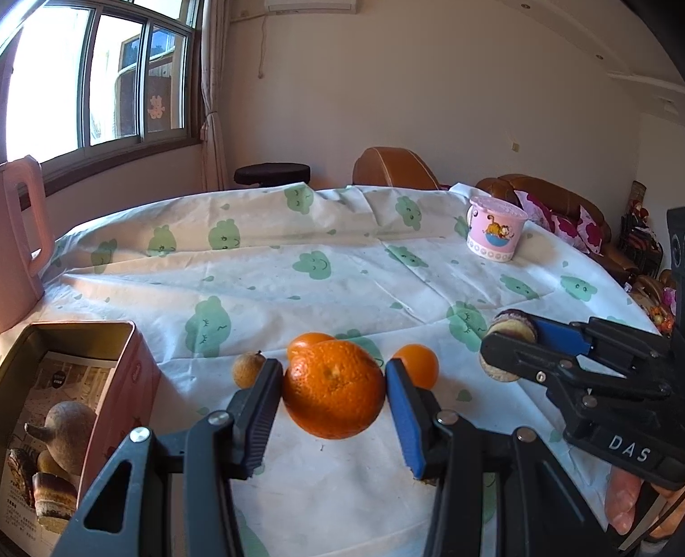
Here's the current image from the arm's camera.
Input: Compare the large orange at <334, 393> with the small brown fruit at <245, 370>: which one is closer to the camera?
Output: The large orange
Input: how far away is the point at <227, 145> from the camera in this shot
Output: Approx. 217.9 cm
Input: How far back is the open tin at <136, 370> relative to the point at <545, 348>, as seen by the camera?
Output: Approx. 3.2 cm
